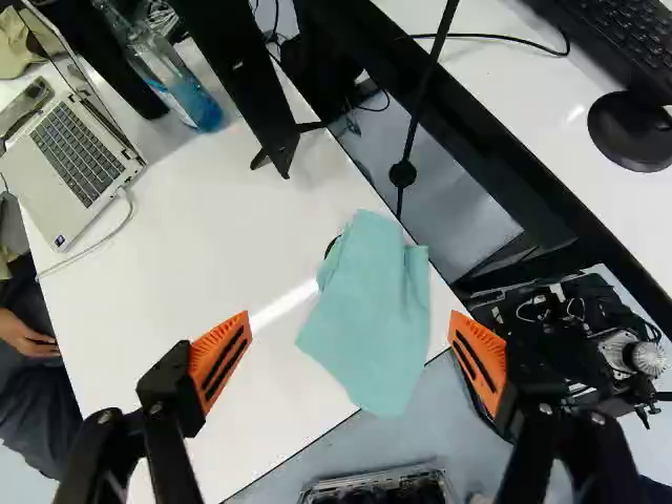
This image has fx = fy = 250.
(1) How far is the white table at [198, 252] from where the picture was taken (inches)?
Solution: 16.7
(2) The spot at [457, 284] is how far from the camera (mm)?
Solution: 1098
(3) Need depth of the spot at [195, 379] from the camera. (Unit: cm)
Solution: 11.9
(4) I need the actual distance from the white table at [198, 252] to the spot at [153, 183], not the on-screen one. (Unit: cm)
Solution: 17.2
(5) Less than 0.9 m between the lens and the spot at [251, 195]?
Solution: yep
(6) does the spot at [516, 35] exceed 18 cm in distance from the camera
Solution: yep
